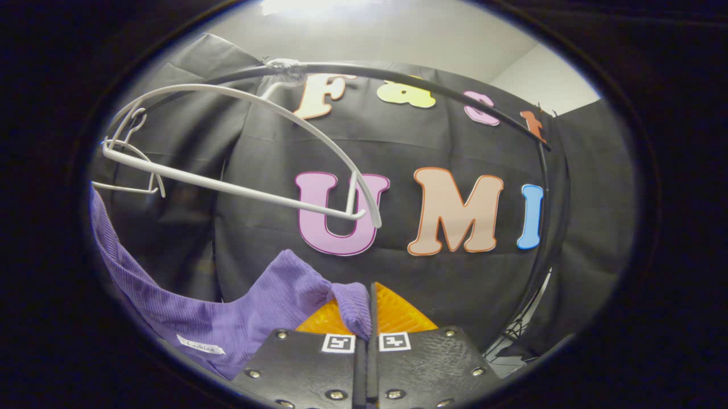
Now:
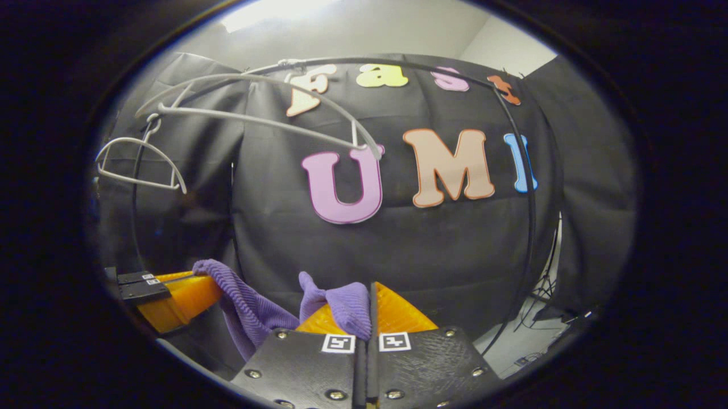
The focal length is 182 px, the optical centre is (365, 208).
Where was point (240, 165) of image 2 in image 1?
[231, 166]
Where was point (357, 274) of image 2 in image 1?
hidden
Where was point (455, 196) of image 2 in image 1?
[453, 248]
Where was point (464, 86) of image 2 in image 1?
[494, 120]
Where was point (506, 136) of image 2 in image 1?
[524, 187]
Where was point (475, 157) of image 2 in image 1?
[486, 208]
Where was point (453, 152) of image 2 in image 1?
[464, 200]
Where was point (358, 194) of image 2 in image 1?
[350, 227]
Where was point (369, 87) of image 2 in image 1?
[390, 103]
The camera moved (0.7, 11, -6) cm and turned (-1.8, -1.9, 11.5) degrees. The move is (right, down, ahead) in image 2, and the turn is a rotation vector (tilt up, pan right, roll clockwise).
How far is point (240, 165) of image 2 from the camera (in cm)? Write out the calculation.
Same point in image 1: (231, 166)
Lens distortion: too large to triangulate
Depth by eye ≈ 59.5 cm
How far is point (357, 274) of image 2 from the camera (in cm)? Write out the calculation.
Same point in image 1: hidden, so can't triangulate
Depth by eye ≈ 58.7 cm
